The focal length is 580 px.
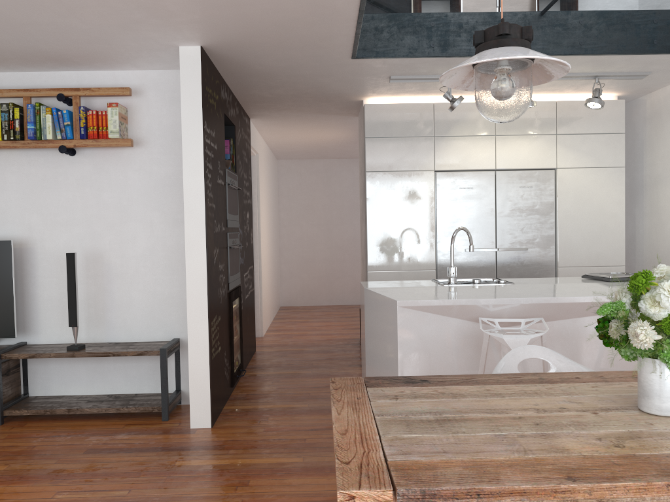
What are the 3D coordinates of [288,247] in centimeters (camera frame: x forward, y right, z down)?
(992, -79, -6)

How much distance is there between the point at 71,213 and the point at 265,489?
8.54ft

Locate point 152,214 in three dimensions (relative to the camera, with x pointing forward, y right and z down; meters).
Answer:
(4.33, -1.36, -0.27)

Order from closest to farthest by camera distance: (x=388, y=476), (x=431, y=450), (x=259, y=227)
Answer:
(x=388, y=476)
(x=431, y=450)
(x=259, y=227)

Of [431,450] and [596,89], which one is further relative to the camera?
[596,89]

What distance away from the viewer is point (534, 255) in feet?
17.7

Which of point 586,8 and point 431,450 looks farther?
point 586,8

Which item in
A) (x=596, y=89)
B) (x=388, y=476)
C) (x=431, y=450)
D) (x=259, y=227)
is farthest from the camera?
(x=259, y=227)

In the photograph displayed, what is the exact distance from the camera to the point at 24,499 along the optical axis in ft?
9.37

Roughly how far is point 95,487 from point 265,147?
5.55 m

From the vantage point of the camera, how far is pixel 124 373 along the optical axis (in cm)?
437

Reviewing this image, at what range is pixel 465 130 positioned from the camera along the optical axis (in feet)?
17.4

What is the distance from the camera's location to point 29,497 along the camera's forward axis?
9.44 ft

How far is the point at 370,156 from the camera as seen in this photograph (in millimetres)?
5307

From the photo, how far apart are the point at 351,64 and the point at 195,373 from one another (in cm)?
245

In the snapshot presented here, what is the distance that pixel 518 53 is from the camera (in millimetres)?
1552

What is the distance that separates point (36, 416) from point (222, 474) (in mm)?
1876

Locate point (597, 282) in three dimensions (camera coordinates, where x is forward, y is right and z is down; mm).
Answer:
(3949, 1788, 216)

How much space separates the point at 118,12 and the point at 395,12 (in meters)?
1.87

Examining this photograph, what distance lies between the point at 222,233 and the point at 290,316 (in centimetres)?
453

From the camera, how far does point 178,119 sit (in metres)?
4.31

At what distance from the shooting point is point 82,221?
4319 mm

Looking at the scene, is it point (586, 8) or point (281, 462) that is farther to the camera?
point (586, 8)
